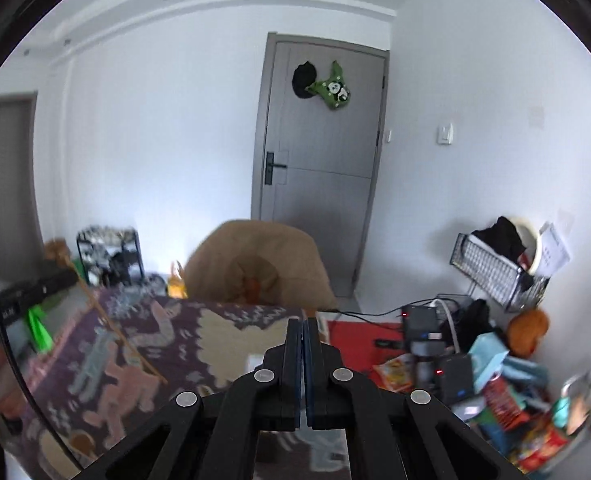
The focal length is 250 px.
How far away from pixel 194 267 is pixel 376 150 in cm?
138.8

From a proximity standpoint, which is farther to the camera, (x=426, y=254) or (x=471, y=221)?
(x=426, y=254)

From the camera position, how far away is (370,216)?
1743mm

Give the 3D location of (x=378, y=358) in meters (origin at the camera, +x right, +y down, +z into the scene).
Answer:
(0.187, 0.263, 0.494)

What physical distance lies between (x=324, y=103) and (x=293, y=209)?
0.772m

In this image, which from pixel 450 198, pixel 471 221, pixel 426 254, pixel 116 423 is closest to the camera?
pixel 116 423

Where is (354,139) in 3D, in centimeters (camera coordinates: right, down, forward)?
(39.4, -68.8, 156.3)

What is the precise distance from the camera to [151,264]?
1.874 metres

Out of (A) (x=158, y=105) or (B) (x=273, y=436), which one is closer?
(B) (x=273, y=436)

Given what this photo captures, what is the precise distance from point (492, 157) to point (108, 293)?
4.064 ft

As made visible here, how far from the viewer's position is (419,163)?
1048 millimetres

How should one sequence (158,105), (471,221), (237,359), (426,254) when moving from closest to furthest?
1. (237,359)
2. (471,221)
3. (426,254)
4. (158,105)

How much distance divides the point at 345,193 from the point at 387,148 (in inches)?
17.09

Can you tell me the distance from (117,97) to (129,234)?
3.728 feet

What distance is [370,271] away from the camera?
5.405 feet

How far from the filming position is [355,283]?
195.7 cm

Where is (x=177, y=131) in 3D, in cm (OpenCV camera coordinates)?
(-82.9, -78.5, 151.2)

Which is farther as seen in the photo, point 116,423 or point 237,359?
point 237,359

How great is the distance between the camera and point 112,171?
5.162 feet

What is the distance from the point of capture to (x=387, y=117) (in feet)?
4.737

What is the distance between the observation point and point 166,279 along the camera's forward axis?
6.213 feet

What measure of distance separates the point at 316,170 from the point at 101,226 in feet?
6.151

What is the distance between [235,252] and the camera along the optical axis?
0.821 metres
